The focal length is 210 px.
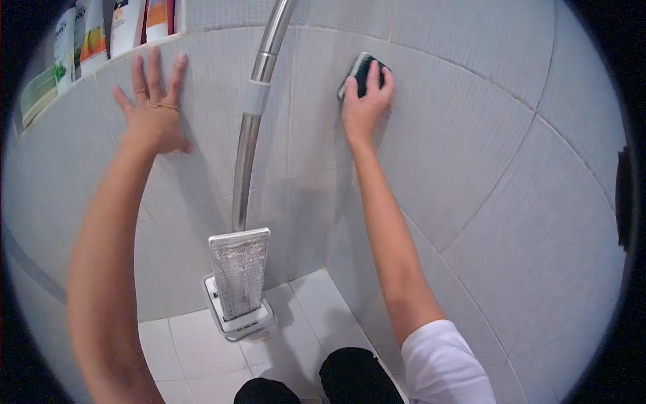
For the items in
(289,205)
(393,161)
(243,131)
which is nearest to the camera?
(243,131)

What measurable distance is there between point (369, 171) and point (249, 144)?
18.1 centimetres

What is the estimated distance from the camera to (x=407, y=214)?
0.389m

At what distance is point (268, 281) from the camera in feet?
2.464

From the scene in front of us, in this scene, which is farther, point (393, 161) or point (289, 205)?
point (289, 205)

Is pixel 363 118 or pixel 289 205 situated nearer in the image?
pixel 363 118

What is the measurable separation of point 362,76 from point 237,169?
24.5 centimetres

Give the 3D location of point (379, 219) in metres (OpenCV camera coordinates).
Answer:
(0.091, 0.031, 0.293)

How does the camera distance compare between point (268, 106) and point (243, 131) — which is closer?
point (243, 131)

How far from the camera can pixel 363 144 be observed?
0.308m

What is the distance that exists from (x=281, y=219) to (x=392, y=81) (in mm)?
403

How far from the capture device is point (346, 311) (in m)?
0.765

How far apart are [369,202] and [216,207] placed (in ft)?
0.960

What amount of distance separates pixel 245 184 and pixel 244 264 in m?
0.151

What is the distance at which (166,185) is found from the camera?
11.31 inches

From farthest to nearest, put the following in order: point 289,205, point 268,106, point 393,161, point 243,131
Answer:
point 289,205 > point 393,161 > point 268,106 > point 243,131

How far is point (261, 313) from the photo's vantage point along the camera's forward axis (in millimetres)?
428

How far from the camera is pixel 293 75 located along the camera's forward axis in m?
0.277

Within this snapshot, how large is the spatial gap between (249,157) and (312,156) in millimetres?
201

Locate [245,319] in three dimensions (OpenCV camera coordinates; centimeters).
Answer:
(-17.4, 29.0, 41.4)

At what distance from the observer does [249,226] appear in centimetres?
46.9

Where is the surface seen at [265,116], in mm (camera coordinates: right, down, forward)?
(-83, -131, 305)

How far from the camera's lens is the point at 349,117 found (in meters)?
0.305
